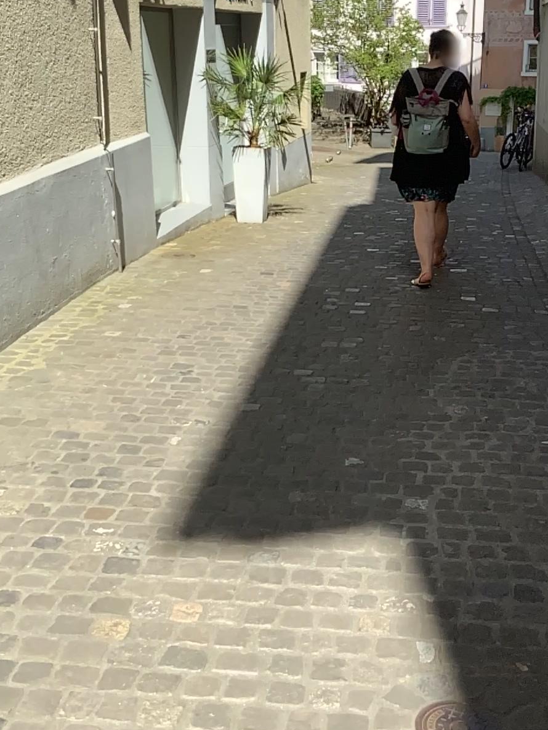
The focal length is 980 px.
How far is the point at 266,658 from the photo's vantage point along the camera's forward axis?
2322 millimetres

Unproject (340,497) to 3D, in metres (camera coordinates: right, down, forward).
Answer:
(0.21, 0.42, 3.17)

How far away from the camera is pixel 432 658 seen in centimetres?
233

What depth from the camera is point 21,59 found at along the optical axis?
502 cm

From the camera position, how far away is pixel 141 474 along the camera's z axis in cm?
332

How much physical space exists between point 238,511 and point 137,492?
1.14 ft

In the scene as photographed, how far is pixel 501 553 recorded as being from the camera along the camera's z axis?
9.18 feet

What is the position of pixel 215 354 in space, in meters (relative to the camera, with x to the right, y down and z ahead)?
(-0.27, -0.05, 4.64)

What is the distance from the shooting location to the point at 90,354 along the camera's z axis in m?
4.57

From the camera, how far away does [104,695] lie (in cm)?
219

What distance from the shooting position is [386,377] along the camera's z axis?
4353 millimetres

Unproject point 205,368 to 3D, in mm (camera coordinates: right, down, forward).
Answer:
(-301, 13, 4441)

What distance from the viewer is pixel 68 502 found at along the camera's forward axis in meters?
3.11
